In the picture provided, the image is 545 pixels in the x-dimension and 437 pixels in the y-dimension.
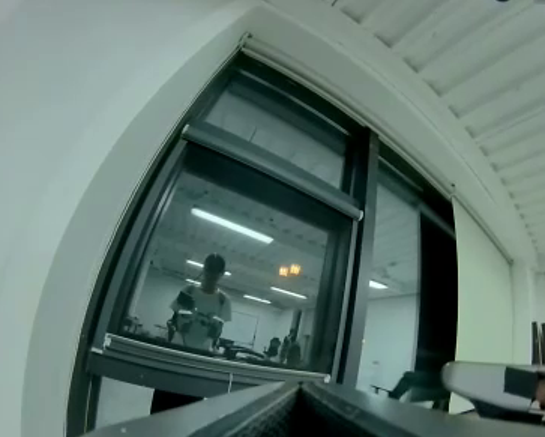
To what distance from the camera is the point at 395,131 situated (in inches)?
50.35

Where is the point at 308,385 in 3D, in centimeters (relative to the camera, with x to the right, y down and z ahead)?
(1.5, 7.3, 8.1)

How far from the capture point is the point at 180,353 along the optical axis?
53.0 centimetres

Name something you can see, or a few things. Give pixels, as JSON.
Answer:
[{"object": "window", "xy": [260, 268]}]

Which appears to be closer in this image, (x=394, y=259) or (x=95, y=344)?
(x=95, y=344)

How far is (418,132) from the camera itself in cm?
127.8

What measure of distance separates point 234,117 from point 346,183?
26.31 inches

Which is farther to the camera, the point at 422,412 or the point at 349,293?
the point at 349,293

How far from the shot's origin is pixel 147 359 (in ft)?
1.611

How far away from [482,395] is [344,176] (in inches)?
49.74

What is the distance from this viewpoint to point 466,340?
3.078 feet

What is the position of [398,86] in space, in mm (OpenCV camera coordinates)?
(694, -804, 1169)

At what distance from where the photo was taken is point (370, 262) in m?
0.852

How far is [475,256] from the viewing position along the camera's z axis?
1.340 m

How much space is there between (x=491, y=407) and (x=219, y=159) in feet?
2.891

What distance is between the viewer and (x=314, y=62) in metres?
1.120

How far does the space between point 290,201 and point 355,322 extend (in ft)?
1.708

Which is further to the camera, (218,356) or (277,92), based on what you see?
(277,92)
